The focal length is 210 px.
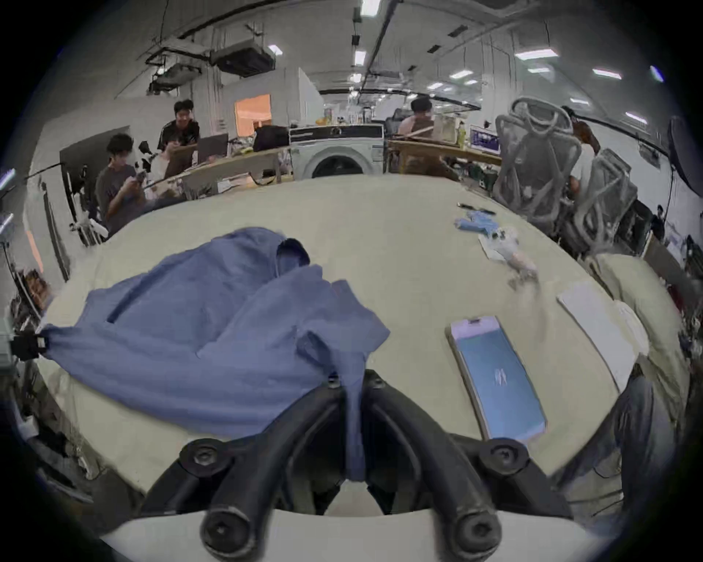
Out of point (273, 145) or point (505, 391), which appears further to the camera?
point (273, 145)

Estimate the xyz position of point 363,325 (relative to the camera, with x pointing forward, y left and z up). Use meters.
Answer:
(0.195, -0.011, -0.042)

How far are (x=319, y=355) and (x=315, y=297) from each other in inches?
2.60

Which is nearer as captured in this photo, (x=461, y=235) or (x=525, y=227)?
(x=461, y=235)

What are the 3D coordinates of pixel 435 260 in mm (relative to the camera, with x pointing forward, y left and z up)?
(321, -138, 34)

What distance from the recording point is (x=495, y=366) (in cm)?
16.5

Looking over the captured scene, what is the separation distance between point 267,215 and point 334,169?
90.0cm

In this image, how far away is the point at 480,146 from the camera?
1241 millimetres

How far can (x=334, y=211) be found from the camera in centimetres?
50.6

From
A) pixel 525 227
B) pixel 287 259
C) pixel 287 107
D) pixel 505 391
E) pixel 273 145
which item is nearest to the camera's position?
pixel 505 391

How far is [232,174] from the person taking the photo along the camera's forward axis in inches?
42.54

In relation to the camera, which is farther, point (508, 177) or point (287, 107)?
point (287, 107)

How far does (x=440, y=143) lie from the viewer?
3.551 feet

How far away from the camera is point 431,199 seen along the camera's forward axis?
0.60 meters

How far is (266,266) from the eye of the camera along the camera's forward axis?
0.28 metres

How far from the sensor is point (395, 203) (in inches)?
21.66

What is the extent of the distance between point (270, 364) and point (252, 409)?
0.04 metres

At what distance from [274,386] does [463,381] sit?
0.556 feet

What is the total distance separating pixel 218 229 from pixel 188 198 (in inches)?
50.08

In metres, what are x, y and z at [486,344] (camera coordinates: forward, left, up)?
(0.186, -0.145, -0.068)

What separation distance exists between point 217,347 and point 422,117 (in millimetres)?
2342

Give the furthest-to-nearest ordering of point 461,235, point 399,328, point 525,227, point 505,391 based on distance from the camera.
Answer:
1. point 525,227
2. point 461,235
3. point 399,328
4. point 505,391

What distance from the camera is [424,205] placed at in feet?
1.80
